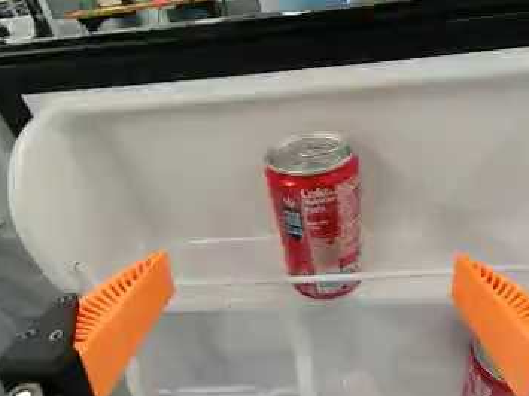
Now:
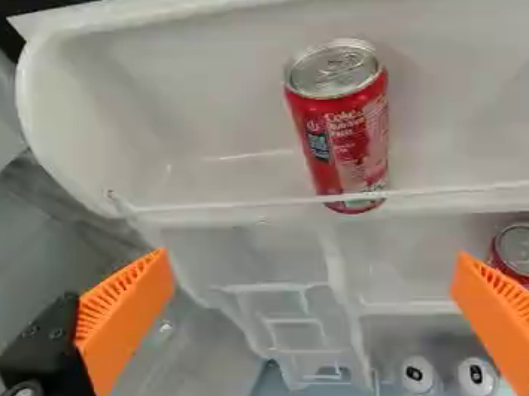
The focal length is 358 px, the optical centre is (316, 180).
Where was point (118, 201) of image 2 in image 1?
[82, 274]
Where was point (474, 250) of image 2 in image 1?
[454, 360]
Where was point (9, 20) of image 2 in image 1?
[23, 97]
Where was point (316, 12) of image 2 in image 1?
[298, 109]
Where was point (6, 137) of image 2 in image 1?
out of view
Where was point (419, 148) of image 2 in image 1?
[391, 239]
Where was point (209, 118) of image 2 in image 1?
[190, 200]
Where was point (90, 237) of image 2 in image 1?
hidden
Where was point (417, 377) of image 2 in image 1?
out of view
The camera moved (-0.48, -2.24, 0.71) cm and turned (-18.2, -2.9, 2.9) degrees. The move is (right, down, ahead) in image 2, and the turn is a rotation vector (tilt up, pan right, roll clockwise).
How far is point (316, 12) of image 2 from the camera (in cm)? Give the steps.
In image 1: (298, 109)
Lens distortion: small
With the camera's turn undone = (298, 109) rotated by (18.2, 2.9, -2.9) degrees = (308, -21)
Parallax in y = -21 - 12 = -33 px
Pixels from centre = -21 - 180 = -201 px
Depth = (focal length * move down - pixels from centre * move ahead) / parallax = (358 * (-2.24) - (-201) * 0.71) / (-33) = (-801.92 - (-142.71)) / (-33) = -659.21 / (-33) = 20.0 cm
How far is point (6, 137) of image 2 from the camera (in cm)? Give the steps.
In image 1: out of view, so can't triangulate
Estimated depth ≈ 33.9 cm
